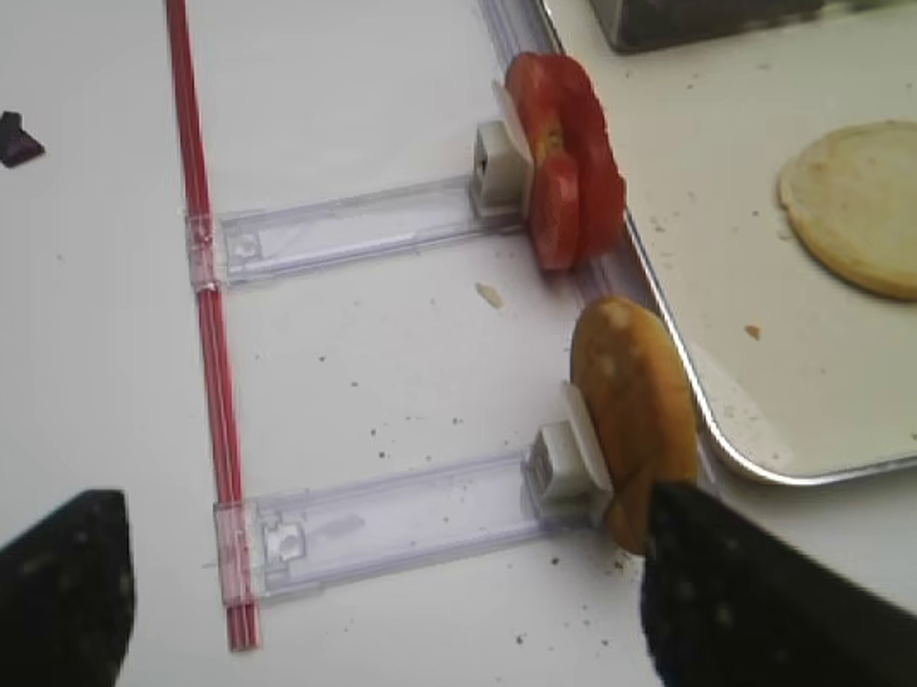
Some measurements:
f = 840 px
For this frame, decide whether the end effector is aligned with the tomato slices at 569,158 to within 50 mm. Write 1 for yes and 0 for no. 0
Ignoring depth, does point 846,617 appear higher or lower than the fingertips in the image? lower
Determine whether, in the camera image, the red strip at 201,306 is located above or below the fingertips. above
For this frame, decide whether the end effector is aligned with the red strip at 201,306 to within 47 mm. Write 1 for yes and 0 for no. 0
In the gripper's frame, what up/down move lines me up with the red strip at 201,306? down by 1.9 in
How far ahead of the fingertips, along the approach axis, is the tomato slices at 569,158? 9.1 in
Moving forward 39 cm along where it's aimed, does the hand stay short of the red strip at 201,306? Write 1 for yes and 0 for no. 0
